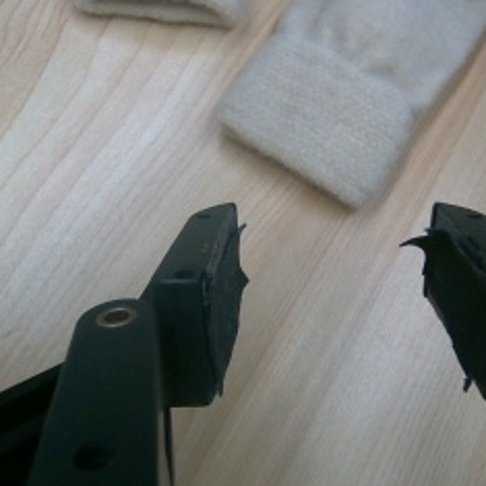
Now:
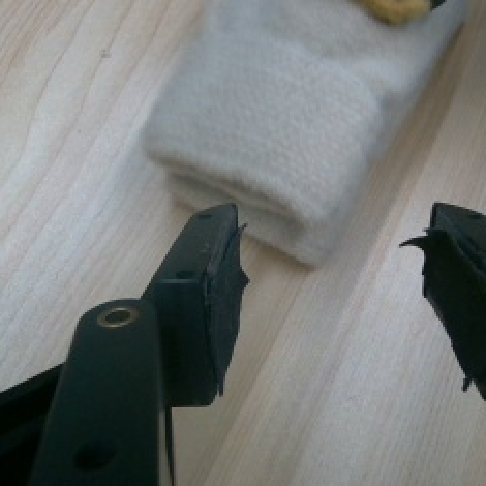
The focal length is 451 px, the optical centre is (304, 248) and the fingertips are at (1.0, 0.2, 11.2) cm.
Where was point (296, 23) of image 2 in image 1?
out of view
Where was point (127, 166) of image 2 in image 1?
[182, 101]
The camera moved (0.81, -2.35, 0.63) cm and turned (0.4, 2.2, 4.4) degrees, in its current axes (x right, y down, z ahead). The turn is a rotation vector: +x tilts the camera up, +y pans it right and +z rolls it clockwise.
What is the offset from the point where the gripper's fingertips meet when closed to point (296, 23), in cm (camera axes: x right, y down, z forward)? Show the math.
Same point in image 1: out of view, so can't triangulate
Estimated depth ≈ 18.1 cm
Right of the camera = (x - centre x) * depth / focal length = (296 - 304) * 18.1 / 451 = -0.3 cm
Down from the camera = (y - centre y) * depth / focal length = (23 - 248) * 18.1 / 451 = -9.0 cm
Offset = (right, down, depth) - fingertips = (-0.3, -9.0, 18.1) - (1.0, 0.2, 11.2) = (-1.3, -9.2, 6.9) cm
Between the fingers? no
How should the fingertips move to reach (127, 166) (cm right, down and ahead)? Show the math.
Same point in image 1: (182, 101)
Lens distortion: small
Without the rotation = (182, 101) rotated by (-0.4, -2.2, -4.4) degrees = (153, 113)
Shift in y = 113 - 166 = -53 px
Pixels from centre = 113 - 248 = -135 px
Depth = (focal length * move down - pixels from centre * move ahead) / shift = (451 * (-2.35) - (-135) * 0.63) / (-53) = (-1059.85 - (-85.05)) / (-53) = -974.8 / (-53) = 18.4 cm
Right of the camera = (x - centre x) * depth / focal length = (127 - 304) * 18.4 / 451 = -7.2 cm
Down from the camera = (y - centre y) * depth / focal length = (166 - 248) * 18.4 / 451 = -3.3 cm
Offset = (right, down, depth) - fingertips = (-7.2, -3.3, 18.4) - (1.0, 0.2, 11.2) = (-8.2, -3.5, 7.2) cm
Between the fingers? no
